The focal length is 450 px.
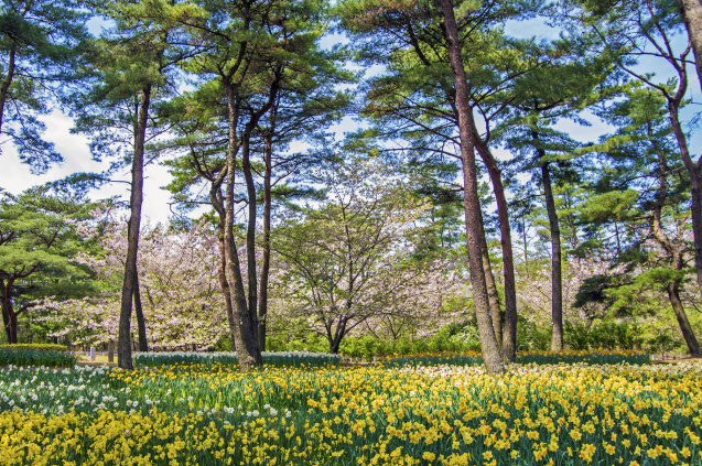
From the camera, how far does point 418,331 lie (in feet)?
59.7

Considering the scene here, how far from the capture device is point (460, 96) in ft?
24.9

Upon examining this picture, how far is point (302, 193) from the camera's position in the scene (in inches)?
598

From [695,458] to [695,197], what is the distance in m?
9.92

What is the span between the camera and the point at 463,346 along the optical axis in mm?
16401

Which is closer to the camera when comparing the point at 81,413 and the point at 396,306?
the point at 81,413

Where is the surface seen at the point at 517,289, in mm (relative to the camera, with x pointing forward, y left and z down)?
(24135, -8963, 3031)

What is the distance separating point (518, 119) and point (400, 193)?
434 centimetres

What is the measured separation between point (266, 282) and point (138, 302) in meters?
3.74

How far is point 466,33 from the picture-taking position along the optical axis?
404 inches

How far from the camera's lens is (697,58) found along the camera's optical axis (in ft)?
19.0

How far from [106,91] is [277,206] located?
707cm

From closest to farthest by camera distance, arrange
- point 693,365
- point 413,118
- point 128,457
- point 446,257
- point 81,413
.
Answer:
point 128,457
point 81,413
point 693,365
point 413,118
point 446,257

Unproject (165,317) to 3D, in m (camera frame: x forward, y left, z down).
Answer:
(15.39, 6.40, 2.93)

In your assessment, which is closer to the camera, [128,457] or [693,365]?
[128,457]

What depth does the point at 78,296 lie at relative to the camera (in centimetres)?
1978

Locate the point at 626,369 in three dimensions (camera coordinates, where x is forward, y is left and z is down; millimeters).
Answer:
(7223, -4435, 2201)

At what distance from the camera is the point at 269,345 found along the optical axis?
1843 cm

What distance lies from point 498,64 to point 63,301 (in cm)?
2072

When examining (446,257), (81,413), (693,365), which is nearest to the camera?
(81,413)

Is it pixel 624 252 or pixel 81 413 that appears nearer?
pixel 81 413

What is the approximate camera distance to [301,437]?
10.4 feet

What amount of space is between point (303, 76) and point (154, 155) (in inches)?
208
